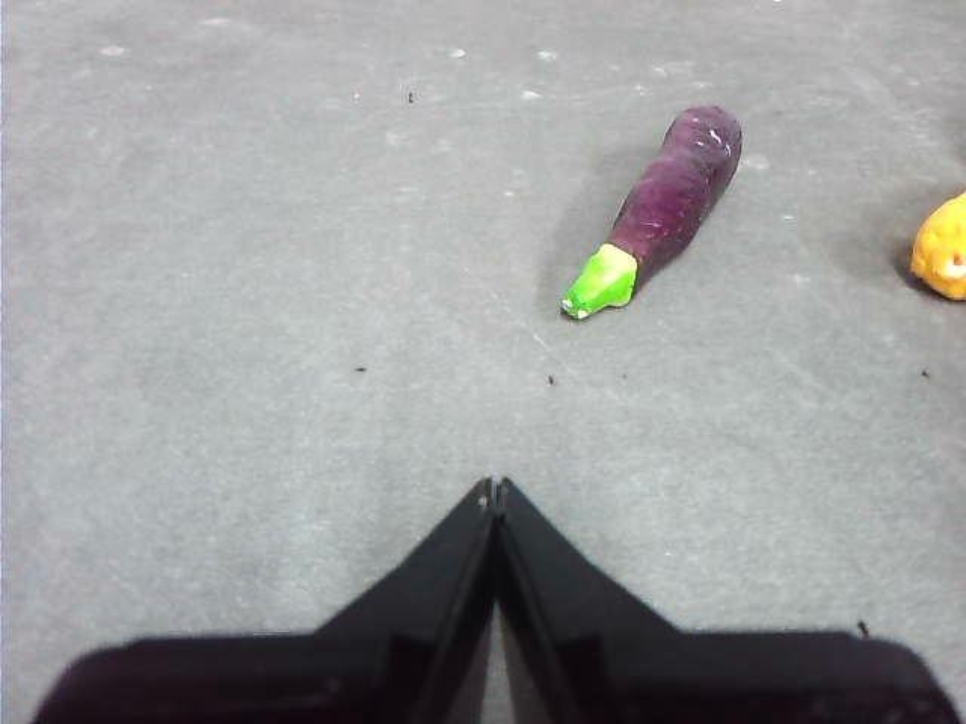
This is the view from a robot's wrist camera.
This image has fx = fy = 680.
Tell me how much farther the gripper must advance to line up with the eggplant at pixel (658, 205).
A: 190 mm
B: 276 mm
A
Compute the up-down displacement of the corn cob at pixel (942, 248) from the gripper's pointing axis in the end effector's frame. No need to be exact.
up by 15 mm
Gripper-frame vertical error to the eggplant at pixel (658, 205)?
A: up by 31 mm
B: down by 31 mm
A
Camera view: the corn cob at pixel (942, 248) left or right of the gripper?
A: left
B: right
B
how far in front of the tool tip is the corn cob at pixel (942, 248), along the approach
A: 88 mm
B: 177 mm
B
